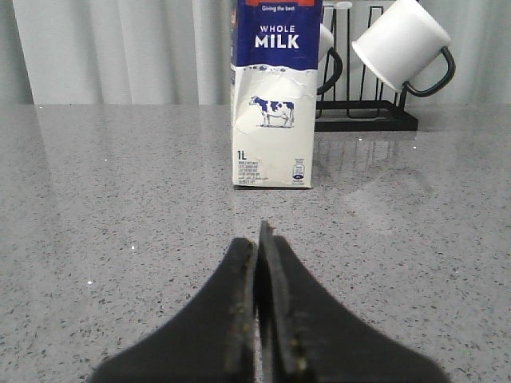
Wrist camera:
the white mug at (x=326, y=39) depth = 0.48m
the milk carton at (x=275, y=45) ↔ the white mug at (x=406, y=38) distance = 0.23m
